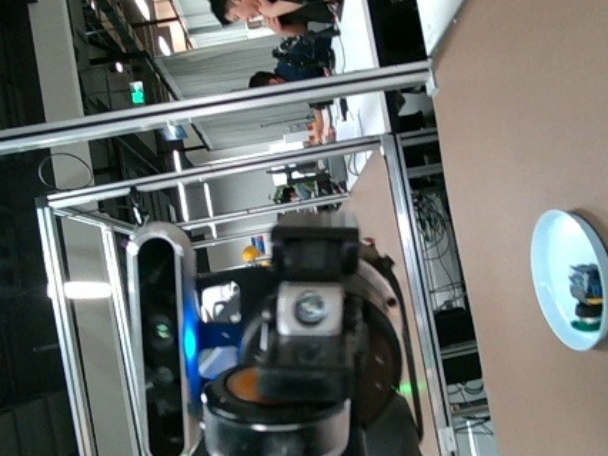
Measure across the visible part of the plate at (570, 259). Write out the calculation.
True size ≈ 18.0 cm
Edge pixels: (558, 210), (589, 348)
Apparent size = √((589 − 558)² + (348 − 210)²) = 141 px
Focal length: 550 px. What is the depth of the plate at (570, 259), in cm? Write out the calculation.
Distance = focal length × true size / apparent size = 550 × 18.0 / 141 = 70.2 cm
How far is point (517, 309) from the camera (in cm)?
95.4
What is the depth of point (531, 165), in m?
0.807
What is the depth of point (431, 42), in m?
1.155
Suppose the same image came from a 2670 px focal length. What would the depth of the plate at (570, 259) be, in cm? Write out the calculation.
Distance = focal length × true size / apparent size = 2670 × 18.0 / 141 = 340.9 cm
